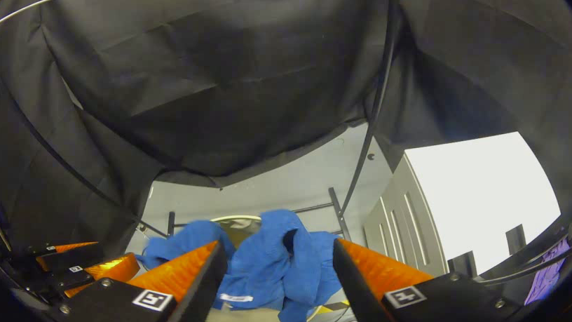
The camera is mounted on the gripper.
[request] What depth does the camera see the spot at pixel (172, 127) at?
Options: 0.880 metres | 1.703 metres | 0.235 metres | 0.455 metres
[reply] 0.880 metres
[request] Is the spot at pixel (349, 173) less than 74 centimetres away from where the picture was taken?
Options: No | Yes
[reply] No
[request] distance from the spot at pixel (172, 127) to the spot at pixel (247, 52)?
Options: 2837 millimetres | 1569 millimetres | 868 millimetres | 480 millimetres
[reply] 480 millimetres
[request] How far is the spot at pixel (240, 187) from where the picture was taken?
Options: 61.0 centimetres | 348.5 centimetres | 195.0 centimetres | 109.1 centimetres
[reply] 109.1 centimetres
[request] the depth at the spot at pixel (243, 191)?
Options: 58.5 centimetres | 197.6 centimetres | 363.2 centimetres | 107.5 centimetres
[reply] 107.5 centimetres
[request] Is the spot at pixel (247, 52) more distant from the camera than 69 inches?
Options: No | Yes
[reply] No
